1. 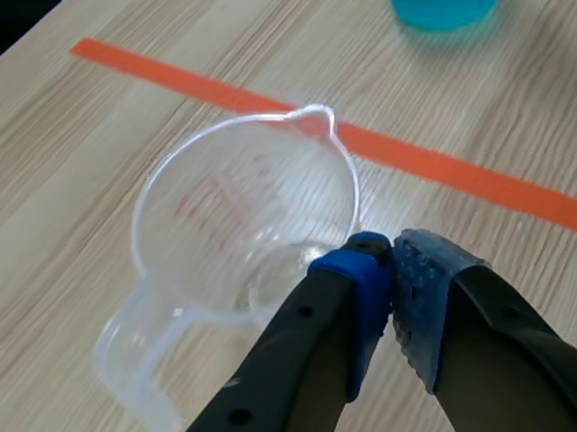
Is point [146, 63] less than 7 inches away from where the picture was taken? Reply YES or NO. NO.
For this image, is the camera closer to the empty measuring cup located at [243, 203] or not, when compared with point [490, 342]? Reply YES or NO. NO.
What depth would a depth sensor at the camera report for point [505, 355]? About 3.0 inches.
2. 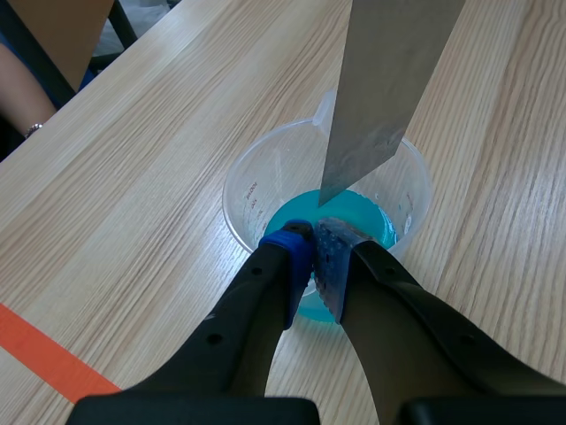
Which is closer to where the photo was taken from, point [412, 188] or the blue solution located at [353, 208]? Point [412, 188].
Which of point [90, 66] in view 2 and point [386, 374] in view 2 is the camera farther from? Point [90, 66] in view 2.
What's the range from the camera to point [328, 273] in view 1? About 4.0 inches.
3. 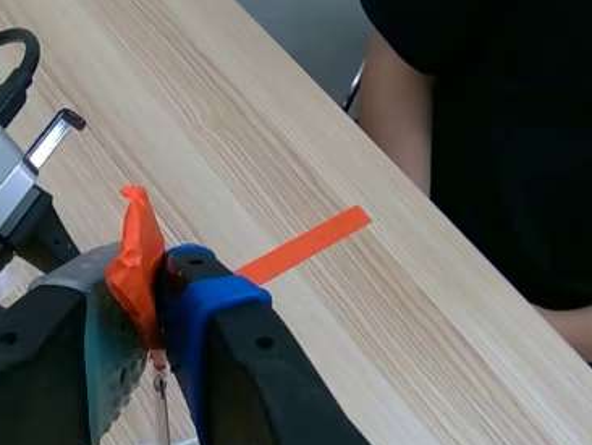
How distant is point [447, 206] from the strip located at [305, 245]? About 11.1 inches.
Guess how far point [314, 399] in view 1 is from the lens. About 3.1 inches.
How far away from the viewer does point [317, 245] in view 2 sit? About 4.9 inches.
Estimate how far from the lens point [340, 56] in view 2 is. About 13.9 inches.
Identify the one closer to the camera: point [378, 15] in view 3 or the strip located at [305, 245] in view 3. The strip located at [305, 245] in view 3.
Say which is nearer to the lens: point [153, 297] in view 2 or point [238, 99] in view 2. Point [153, 297] in view 2.
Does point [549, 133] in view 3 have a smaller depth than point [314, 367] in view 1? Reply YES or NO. NO.
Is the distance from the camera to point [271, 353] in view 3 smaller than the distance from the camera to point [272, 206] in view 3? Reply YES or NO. YES.
